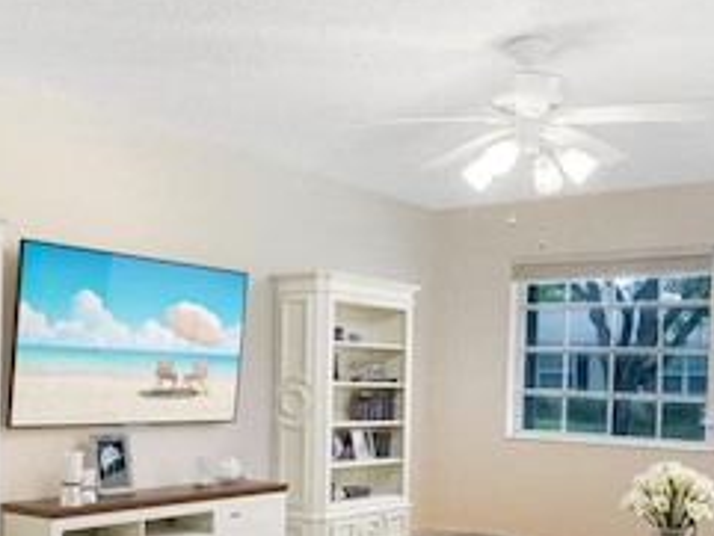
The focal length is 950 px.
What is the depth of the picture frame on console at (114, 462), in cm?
526.2
